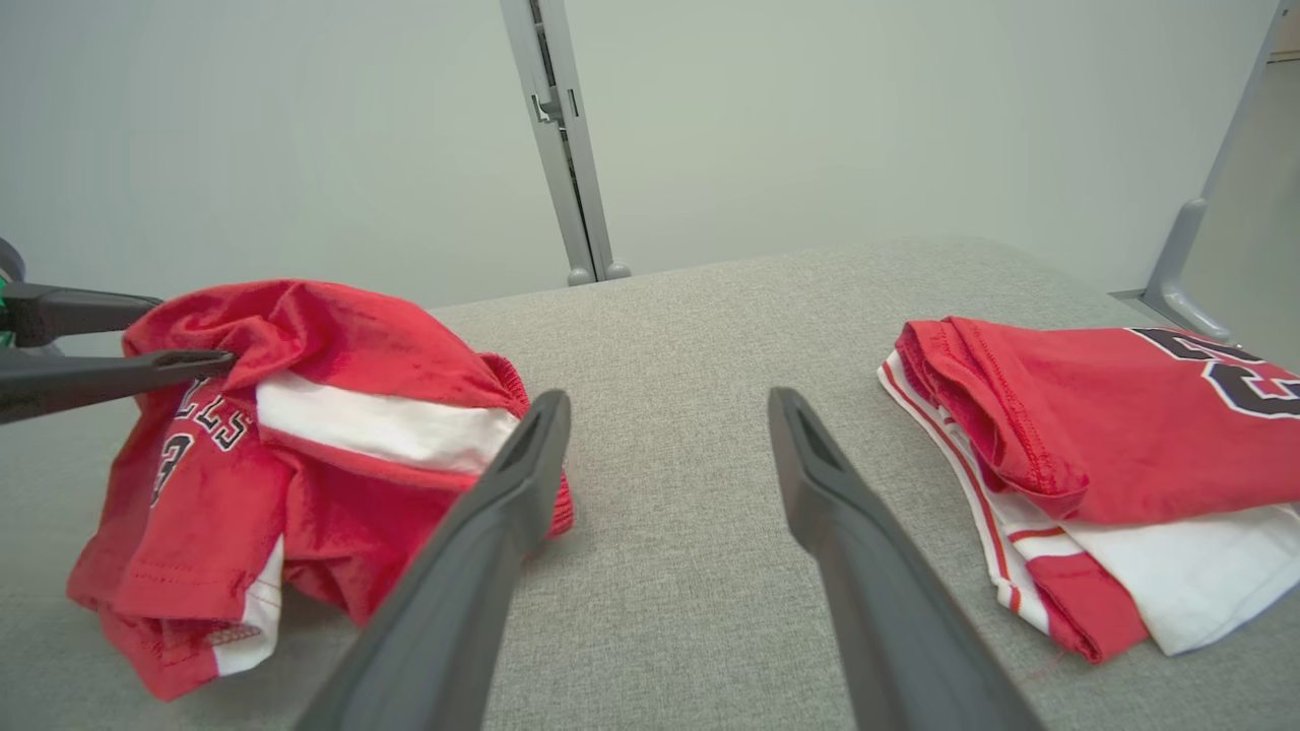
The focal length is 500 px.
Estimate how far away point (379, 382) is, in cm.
23.5
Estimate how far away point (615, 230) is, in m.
0.81
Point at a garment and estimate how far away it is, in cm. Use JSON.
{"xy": [325, 355], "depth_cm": 24.0}
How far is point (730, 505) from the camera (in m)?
0.25
